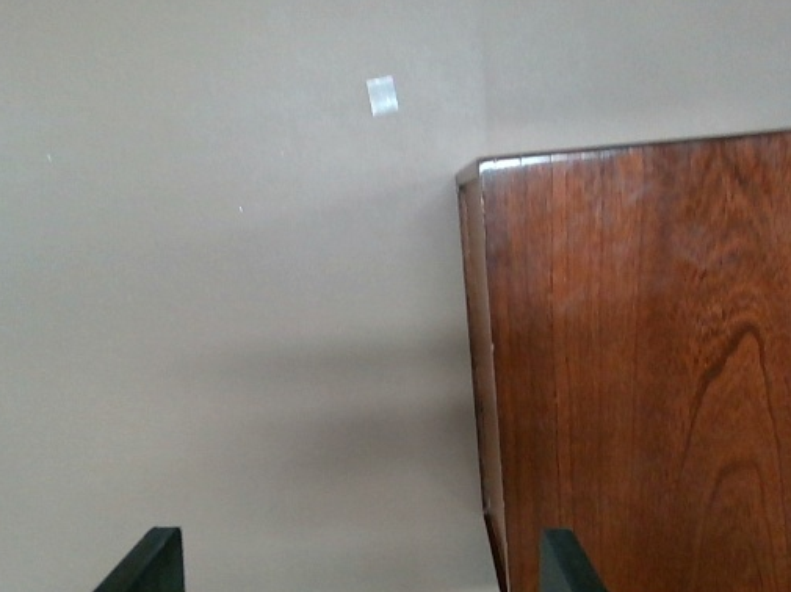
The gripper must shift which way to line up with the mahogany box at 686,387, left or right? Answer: right
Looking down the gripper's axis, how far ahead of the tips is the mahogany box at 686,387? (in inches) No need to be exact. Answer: 8 inches
